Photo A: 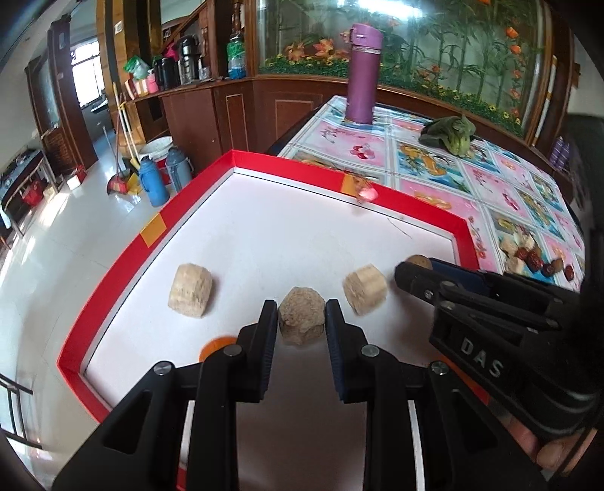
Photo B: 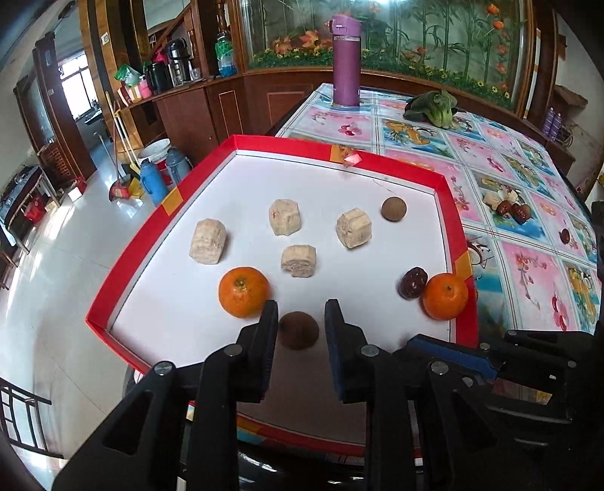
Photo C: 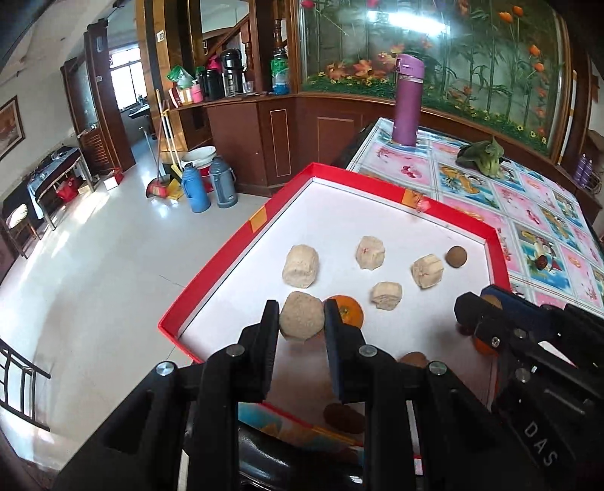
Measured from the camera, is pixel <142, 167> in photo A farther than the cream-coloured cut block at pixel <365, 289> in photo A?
Yes.
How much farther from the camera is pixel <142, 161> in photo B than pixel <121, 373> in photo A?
1115mm.
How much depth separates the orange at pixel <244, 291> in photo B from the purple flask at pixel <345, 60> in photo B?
Approximately 231mm.
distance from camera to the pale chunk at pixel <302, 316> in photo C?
Approximately 109mm.
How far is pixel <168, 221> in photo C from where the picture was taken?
Approximately 1528mm.
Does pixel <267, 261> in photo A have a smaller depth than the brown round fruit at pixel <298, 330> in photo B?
No.
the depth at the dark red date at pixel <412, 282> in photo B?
Approximately 144mm.
